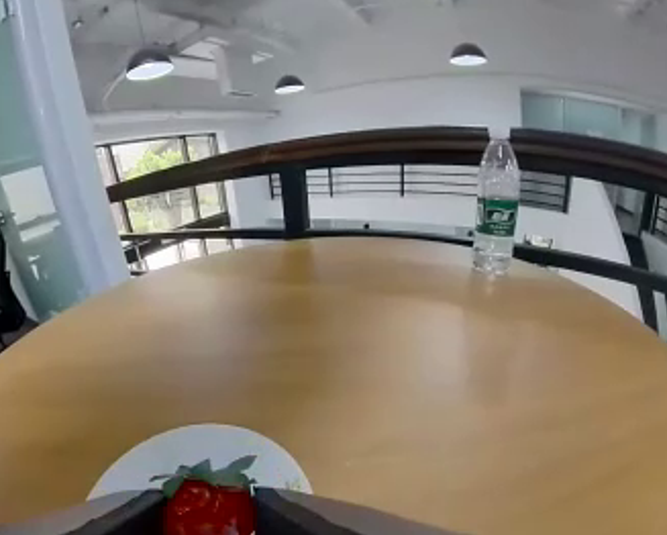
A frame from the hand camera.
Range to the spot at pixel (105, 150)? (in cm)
Roughly 392.9 cm.
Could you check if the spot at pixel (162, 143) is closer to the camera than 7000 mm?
Yep.
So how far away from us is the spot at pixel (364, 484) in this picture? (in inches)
Roughly 6.8 in.
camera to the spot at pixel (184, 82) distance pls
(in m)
Roughly 4.143 m.
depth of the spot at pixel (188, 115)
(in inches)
Roughly 184.5 in.
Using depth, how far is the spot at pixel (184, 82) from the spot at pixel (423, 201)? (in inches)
Roughly 172.6 in.
